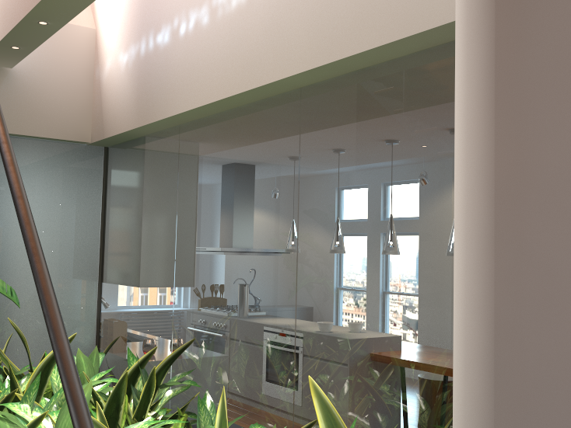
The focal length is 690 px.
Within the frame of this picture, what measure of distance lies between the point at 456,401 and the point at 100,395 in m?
2.73

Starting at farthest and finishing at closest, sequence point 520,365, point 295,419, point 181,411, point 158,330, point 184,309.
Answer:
point 158,330 > point 184,309 > point 181,411 > point 295,419 > point 520,365

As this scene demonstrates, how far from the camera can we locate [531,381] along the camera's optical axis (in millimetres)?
936

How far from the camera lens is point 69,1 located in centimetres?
330

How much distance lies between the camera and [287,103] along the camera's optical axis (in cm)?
315

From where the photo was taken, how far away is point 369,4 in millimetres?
2491

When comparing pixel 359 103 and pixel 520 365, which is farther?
pixel 359 103

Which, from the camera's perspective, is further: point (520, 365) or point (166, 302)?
point (166, 302)

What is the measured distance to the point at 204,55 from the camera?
139 inches

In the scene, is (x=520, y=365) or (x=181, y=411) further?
(x=181, y=411)

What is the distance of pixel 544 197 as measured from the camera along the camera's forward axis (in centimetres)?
94

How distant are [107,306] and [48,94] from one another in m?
1.52

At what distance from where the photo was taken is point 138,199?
4.49 m

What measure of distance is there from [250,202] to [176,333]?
104 centimetres

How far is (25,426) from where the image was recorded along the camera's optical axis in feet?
8.34

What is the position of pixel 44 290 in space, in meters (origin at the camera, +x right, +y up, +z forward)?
(-0.39, -0.12, 1.13)

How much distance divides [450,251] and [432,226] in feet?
0.38

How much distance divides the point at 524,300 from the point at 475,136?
0.25 metres

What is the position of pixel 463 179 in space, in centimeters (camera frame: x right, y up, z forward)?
(27, 5, 106)

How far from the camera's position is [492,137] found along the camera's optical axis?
3.27ft

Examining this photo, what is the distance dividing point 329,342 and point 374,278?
1.23 feet

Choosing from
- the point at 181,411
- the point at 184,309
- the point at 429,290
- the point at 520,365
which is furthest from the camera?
the point at 184,309

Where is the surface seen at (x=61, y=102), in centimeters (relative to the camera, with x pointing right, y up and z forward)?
(-155, 77, 475)
